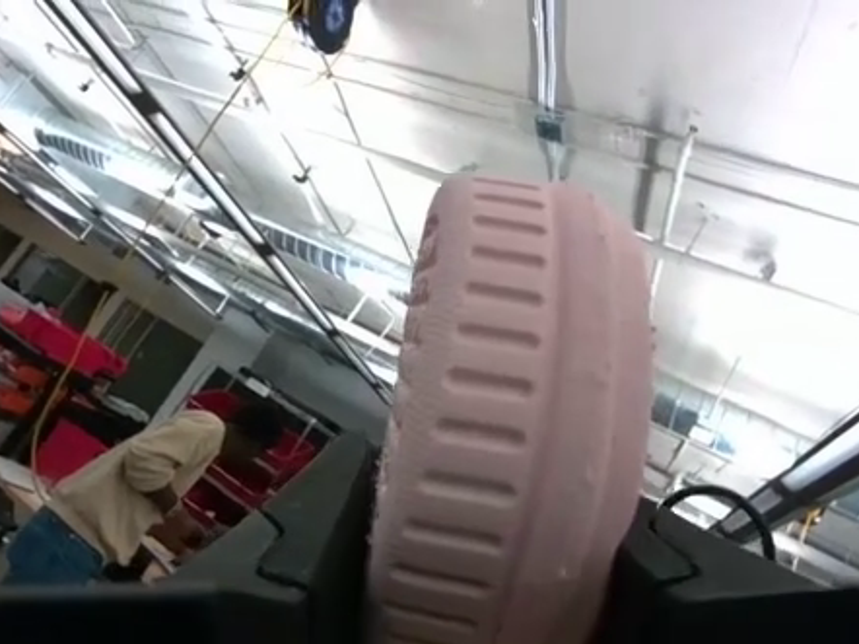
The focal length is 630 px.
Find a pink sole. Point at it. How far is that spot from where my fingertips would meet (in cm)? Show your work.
Where the fingertips would meet: at (441, 466), depth ≈ 11.0 cm
Pink sole: at (510, 473), depth ≈ 6.5 cm
Ahead = object depth − fingertip depth = 6.5 − 11.0 = -4.5 cm
Right of the fingertips ≈ 0.3 cm
Down from the fingertips ≈ -0.7 cm
Distance = √(ahead² + right² + down²) = √((-4.5)² + 0.3² + (-0.7)²) = 4.6 cm
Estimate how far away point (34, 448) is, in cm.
287.4
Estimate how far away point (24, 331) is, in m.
2.952
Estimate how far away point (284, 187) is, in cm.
466.8
